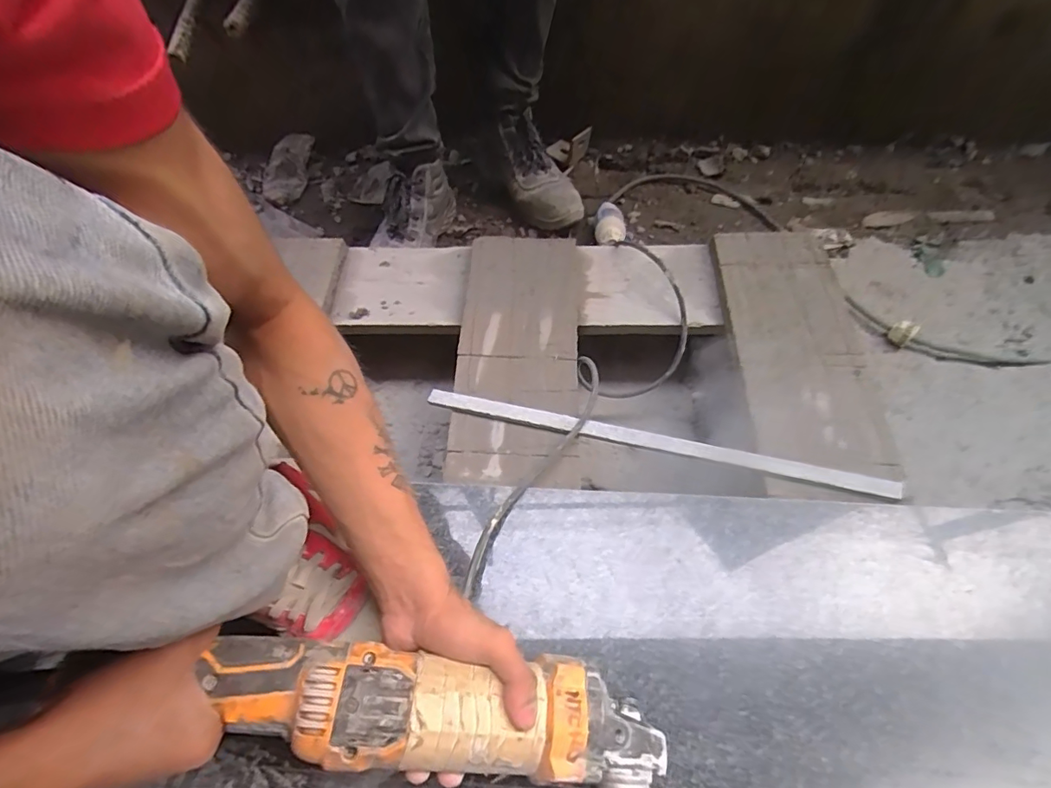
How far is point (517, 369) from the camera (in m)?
0.60
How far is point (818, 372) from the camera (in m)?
0.57
